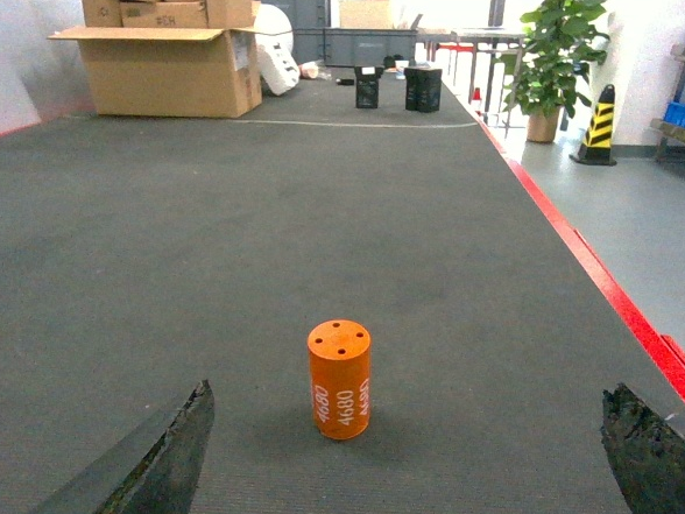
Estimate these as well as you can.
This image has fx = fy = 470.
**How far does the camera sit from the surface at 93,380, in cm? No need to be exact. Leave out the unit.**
40

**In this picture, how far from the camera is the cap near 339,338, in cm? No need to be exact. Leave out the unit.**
32

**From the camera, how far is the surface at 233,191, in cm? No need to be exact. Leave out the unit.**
85

